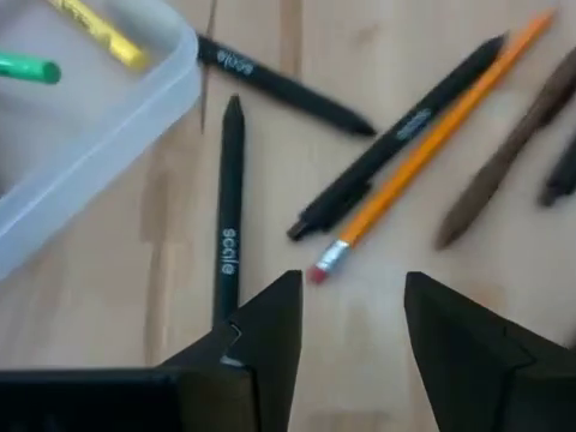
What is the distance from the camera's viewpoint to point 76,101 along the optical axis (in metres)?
0.19

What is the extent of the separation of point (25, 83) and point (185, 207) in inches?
3.91

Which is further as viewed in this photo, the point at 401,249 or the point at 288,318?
the point at 401,249

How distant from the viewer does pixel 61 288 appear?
0.16 m

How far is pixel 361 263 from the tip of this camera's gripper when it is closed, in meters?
0.06

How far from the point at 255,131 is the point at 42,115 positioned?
0.318 feet

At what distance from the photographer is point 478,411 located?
6.4 centimetres

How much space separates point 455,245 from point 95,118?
0.17 meters

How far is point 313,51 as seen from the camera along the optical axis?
0.20m

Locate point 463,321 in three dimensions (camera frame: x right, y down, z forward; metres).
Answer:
(0.033, 0.020, 0.071)

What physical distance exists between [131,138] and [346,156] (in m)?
0.09

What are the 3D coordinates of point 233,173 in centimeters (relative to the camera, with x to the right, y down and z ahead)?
(-2.3, -1.8, 16.9)

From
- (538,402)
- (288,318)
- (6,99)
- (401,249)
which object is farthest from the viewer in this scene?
(6,99)

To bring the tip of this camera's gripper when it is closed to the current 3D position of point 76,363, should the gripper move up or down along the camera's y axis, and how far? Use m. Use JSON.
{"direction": "down", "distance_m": 0.036}

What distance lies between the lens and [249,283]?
16.1cm

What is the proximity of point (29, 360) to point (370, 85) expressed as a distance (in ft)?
0.61

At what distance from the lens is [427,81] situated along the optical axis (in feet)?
0.62

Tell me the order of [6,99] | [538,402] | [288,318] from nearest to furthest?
[538,402]
[288,318]
[6,99]

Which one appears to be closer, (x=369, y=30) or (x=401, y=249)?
(x=401, y=249)

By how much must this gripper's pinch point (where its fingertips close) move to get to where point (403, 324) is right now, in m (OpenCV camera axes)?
(0.028, 0.024, 0.046)

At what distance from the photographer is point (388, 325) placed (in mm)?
154

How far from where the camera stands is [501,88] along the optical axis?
185mm

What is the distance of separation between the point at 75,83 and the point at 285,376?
0.581ft

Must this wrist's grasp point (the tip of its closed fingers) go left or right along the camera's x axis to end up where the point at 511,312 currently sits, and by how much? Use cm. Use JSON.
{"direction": "right", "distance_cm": 7.4}

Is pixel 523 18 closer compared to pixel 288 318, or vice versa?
pixel 288 318

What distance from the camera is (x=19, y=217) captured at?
13.6 cm

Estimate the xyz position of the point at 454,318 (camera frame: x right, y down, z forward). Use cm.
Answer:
(3.2, 2.0, 7.2)
